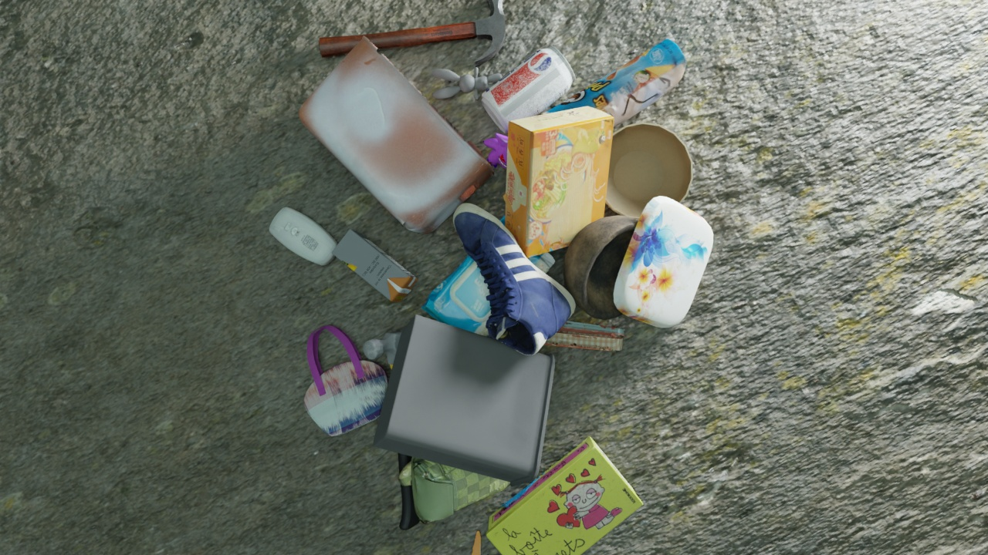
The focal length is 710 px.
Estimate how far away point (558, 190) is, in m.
1.007
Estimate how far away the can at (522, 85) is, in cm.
110.5
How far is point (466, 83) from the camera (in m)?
1.116
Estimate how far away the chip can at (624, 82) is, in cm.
110.5
